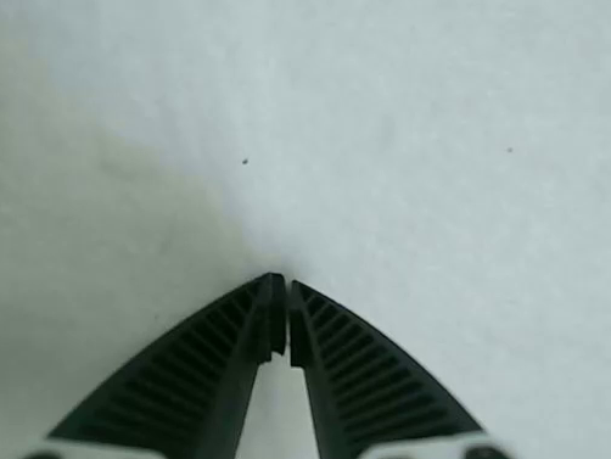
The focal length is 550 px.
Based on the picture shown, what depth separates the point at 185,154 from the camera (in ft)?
0.374

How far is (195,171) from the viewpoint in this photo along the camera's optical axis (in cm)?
11.5

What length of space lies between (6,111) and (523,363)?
0.126 m

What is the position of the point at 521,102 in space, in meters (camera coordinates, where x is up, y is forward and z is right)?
(0.027, 0.117, 0.046)

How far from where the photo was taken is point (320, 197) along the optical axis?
0.388 feet

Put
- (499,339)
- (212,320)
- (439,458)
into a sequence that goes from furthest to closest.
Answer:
(499,339) > (212,320) > (439,458)

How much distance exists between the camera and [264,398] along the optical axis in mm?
129

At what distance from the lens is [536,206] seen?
0.123m

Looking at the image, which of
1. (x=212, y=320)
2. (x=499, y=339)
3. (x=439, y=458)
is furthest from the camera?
(x=499, y=339)

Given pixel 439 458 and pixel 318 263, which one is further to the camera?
pixel 318 263

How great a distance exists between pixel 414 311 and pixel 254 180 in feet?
0.155

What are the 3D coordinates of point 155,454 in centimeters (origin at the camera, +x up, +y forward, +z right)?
(-3.1, 7.7, -2.1)

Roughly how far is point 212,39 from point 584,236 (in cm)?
9.3

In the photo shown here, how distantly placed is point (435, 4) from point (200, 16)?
4.7 centimetres

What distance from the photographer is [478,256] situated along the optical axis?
12.5 cm

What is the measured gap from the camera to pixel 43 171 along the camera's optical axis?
0.369 feet

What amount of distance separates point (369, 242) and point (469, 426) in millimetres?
47

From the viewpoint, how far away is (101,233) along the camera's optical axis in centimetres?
11.7

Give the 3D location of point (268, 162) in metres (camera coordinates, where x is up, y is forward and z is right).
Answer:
(0.014, 0.116, -0.008)

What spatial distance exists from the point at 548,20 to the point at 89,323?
11.7 centimetres

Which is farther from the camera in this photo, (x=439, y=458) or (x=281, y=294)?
(x=281, y=294)

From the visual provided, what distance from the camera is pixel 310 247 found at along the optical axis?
4.76 inches
